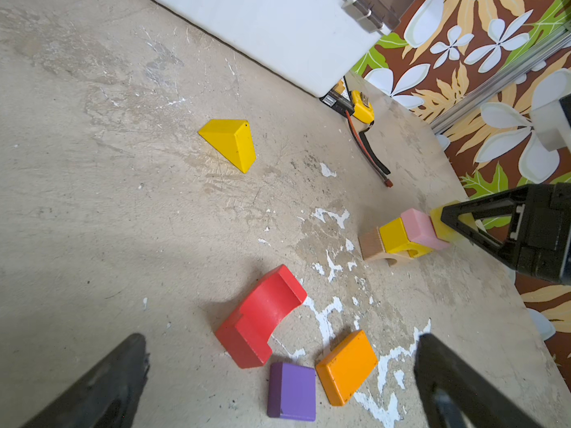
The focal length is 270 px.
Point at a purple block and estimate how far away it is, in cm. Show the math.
Location: (292, 379)
Endpoints: (269, 390), (315, 393)
Apparent size = √((315 - 269)² + (393 - 390)²) = 46 px
Physical size ≈ 3.4 cm
Distance from the camera = focal length × physical size / apparent size = 270 × 3.4 / 46 = 20.0 cm
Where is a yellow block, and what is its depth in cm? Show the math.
Location: (227, 133)
Endpoints: (213, 119), (255, 156)
Apparent size = √((255 - 213)² + (156 - 119)²) = 56 px
Physical size ≈ 5.3 cm
Distance from the camera = focal length × physical size / apparent size = 270 × 5.3 / 56 = 25.6 cm
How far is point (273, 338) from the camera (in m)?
0.21
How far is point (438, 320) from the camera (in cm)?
35.6
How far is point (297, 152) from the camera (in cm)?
34.6
